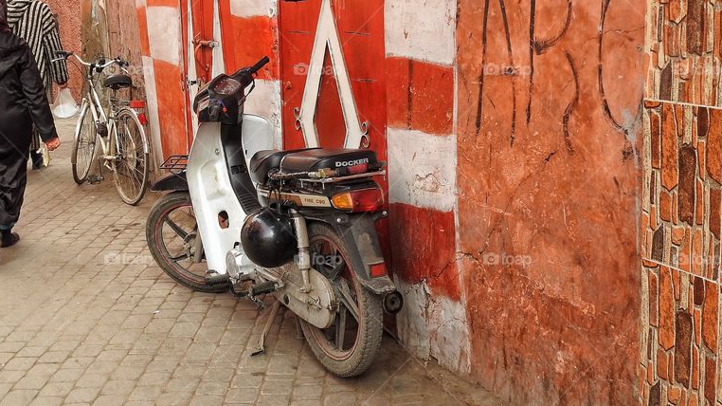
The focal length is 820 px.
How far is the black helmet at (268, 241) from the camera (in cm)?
396.7
